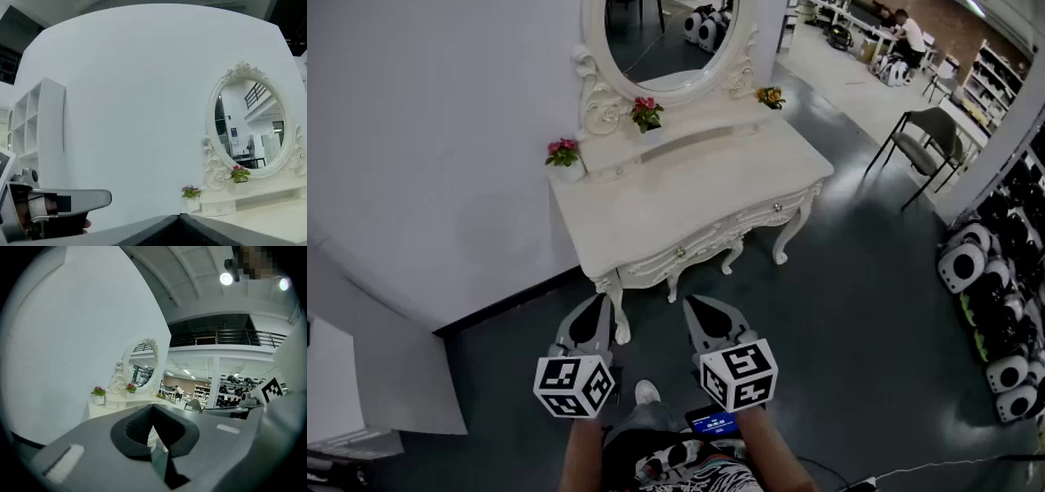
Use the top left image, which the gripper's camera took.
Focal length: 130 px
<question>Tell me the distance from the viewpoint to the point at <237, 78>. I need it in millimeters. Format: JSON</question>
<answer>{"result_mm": 706}</answer>
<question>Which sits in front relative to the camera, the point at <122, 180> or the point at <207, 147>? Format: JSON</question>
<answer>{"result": "point at <207, 147>"}</answer>
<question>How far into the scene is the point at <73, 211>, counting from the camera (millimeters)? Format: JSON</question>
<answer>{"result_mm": 126}</answer>
